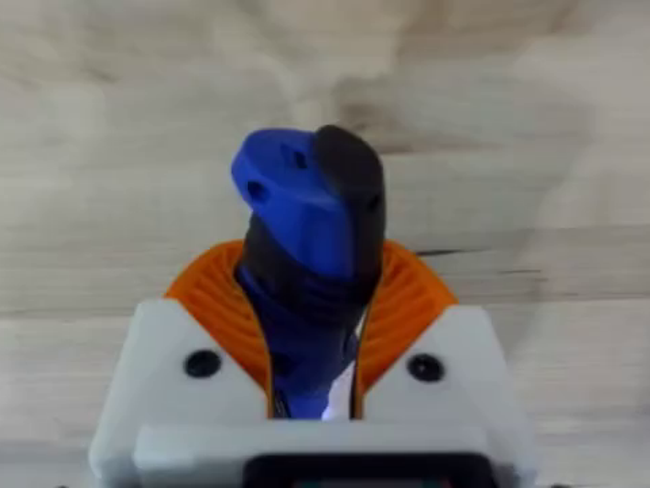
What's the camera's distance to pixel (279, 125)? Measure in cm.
about 25.8 centimeters
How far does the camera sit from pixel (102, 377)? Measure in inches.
about 12.5 inches
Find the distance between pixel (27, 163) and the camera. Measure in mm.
about 269 millimeters
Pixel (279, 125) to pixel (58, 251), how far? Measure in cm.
about 15.3 centimeters
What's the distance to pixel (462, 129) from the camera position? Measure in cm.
about 25.8 centimeters
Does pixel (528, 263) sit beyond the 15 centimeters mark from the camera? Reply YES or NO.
YES
